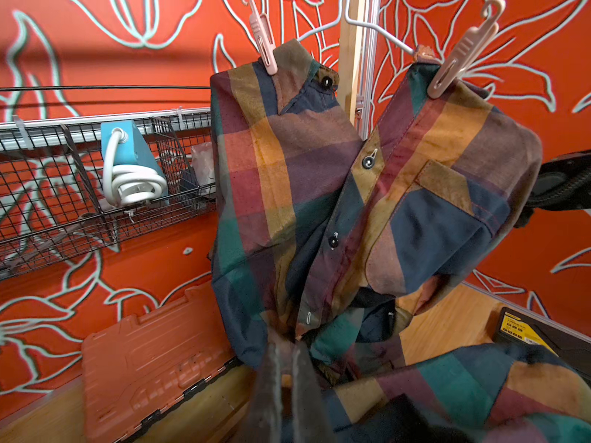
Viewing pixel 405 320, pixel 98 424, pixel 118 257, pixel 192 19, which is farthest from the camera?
pixel 118 257

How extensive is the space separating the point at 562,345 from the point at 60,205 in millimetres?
877

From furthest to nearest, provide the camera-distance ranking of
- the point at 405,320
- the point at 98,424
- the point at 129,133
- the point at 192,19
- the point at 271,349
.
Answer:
the point at 192,19, the point at 98,424, the point at 405,320, the point at 129,133, the point at 271,349

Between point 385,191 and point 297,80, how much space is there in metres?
0.156

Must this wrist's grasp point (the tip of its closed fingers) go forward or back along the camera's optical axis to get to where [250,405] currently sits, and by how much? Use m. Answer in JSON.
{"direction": "back", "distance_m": 0.029}

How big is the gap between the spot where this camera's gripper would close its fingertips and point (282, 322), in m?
0.307

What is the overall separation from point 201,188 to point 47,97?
23.9 centimetres

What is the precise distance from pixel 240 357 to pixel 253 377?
138 mm

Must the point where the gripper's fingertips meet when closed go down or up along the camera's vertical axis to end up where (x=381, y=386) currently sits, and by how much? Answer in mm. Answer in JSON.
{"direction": "down", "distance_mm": 80}

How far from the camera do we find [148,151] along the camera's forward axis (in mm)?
322

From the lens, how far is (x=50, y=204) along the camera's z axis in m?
0.361

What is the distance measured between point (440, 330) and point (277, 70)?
0.545 meters

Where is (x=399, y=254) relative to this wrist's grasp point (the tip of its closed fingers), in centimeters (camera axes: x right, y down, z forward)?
(9.9, -1.9, 14.0)

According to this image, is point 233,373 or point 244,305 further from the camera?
point 233,373

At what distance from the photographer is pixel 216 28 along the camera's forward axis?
1.420 feet

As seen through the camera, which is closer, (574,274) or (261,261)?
(261,261)

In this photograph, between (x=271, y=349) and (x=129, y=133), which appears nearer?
(x=271, y=349)

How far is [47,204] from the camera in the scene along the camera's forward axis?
0.342 metres

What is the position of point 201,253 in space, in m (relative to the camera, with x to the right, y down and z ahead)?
(-0.215, 0.068, 0.563)

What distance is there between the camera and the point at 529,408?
0.590ft

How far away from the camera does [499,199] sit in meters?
0.206

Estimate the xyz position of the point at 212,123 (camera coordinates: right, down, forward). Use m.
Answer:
(-0.112, -0.124, 0.326)

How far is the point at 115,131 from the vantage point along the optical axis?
251 mm

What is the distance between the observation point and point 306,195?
0.282 meters

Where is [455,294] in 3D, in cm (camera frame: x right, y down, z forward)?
(38.1, 16.2, 60.7)

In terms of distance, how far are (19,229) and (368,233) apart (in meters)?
0.477

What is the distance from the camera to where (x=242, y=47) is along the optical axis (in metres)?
0.476
